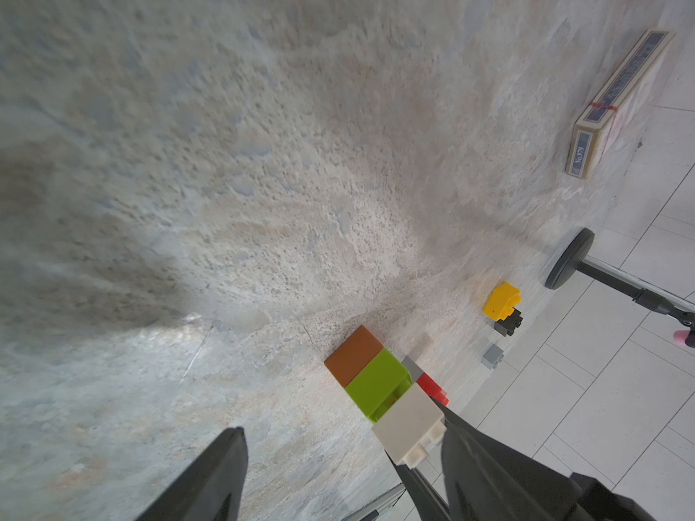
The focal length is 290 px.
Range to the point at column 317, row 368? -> approximately 0.161m
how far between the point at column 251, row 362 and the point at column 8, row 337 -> approximately 0.073m
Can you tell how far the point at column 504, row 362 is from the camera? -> approximately 0.781m
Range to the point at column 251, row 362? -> approximately 0.124m
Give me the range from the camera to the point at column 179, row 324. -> approximately 0.093m
